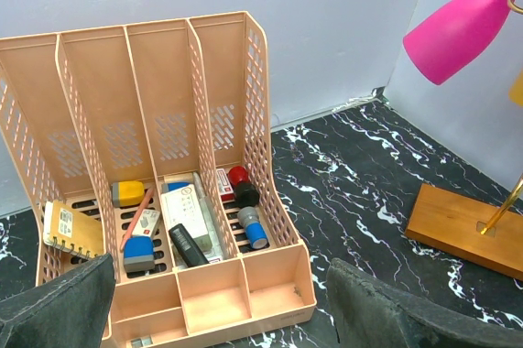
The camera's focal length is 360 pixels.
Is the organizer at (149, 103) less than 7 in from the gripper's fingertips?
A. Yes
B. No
B
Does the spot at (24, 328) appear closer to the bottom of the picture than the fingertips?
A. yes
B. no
A
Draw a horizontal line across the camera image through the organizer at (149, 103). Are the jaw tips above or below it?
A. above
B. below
B
